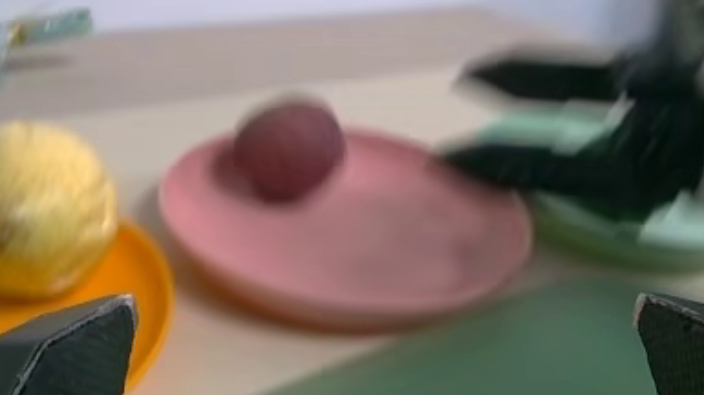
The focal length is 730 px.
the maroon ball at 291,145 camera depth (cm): 39.2
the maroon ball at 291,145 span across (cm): 5.9
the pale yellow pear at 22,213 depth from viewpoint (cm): 27.6
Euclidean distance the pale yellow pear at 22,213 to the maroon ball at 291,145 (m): 0.158
